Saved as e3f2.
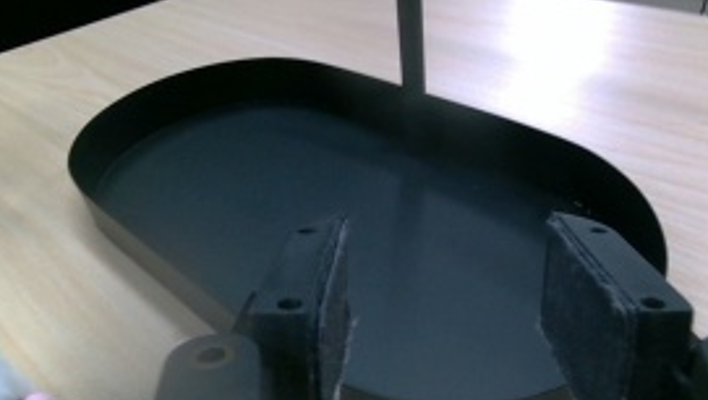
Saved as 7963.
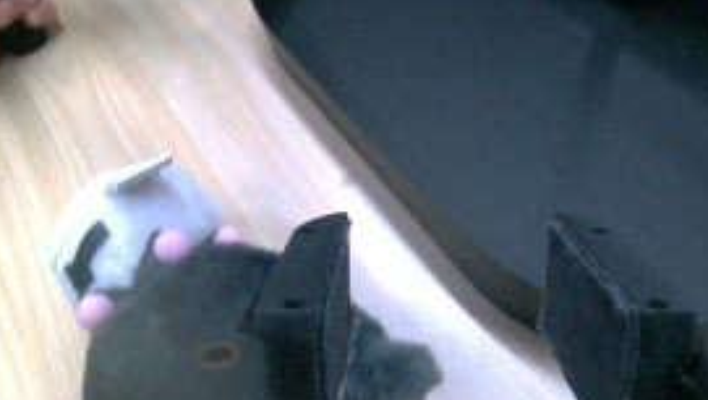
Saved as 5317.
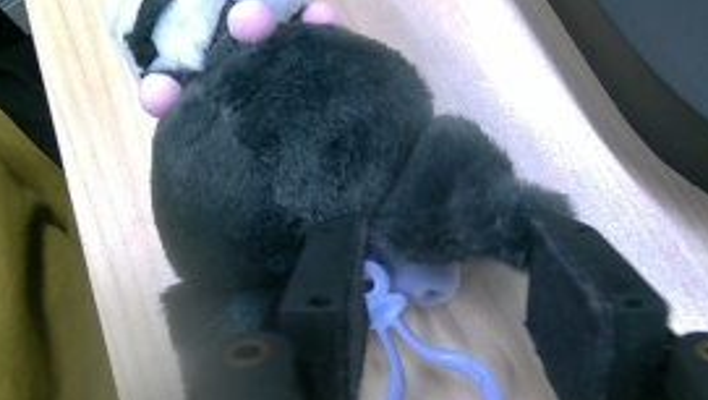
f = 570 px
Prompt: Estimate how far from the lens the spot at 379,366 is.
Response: 14.9 cm, roughly.

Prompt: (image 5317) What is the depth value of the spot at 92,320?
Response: I'd say 25.1 cm.

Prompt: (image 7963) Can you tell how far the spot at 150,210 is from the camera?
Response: About 18.2 cm.

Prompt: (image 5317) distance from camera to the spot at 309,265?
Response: 8.5 cm or so.

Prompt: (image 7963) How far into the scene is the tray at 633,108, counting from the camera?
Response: About 21.7 cm from the camera.

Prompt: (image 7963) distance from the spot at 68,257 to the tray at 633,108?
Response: My estimate is 20.7 cm.

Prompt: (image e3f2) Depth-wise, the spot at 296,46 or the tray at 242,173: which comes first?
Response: the tray at 242,173

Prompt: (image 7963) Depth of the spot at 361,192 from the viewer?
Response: I'd estimate 22.7 cm.

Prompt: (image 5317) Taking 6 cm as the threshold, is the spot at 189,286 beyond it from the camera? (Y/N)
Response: Y

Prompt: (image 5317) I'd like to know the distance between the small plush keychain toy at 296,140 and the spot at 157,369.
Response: roughly 9.1 cm

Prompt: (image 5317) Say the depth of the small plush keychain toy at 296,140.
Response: Maybe 12.4 cm.

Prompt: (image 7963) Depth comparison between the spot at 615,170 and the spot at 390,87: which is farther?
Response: The spot at 390,87, by depth.

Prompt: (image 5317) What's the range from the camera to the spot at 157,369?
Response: Roughly 17.1 cm from the viewpoint.

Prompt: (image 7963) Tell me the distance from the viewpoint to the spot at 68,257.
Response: Roughly 17.8 cm.

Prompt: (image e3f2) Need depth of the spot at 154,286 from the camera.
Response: Roughly 24.9 cm.

